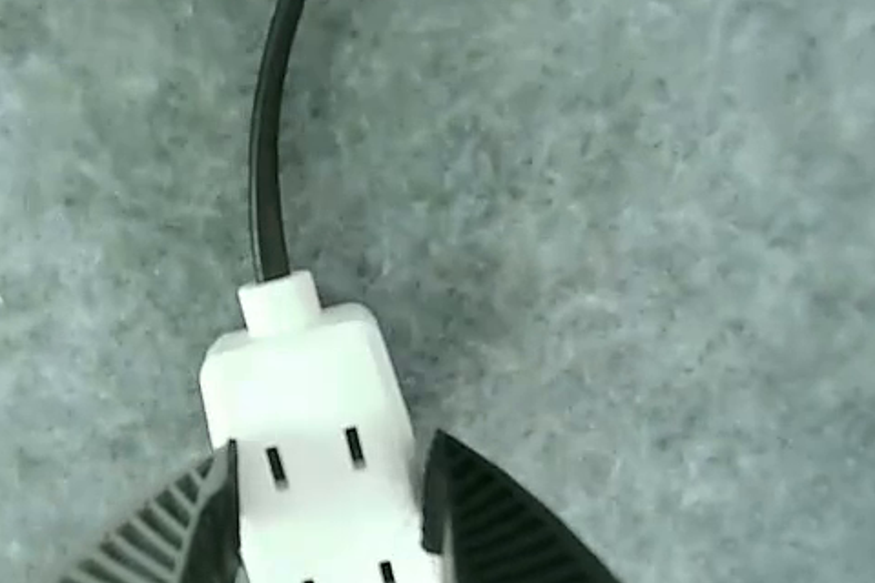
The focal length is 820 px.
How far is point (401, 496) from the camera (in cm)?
11.7
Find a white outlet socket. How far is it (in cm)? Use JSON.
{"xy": [318, 487], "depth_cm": 11.7}
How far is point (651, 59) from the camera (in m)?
0.128
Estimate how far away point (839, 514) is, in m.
0.148
